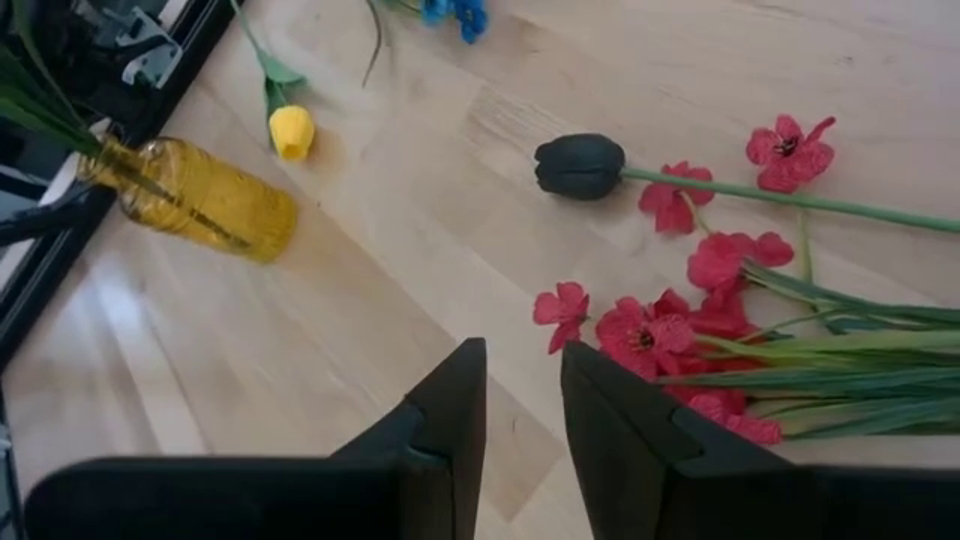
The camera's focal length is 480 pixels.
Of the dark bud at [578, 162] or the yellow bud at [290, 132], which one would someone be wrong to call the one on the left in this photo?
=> The dark bud
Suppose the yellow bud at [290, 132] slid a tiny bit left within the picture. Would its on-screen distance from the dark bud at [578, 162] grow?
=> Yes
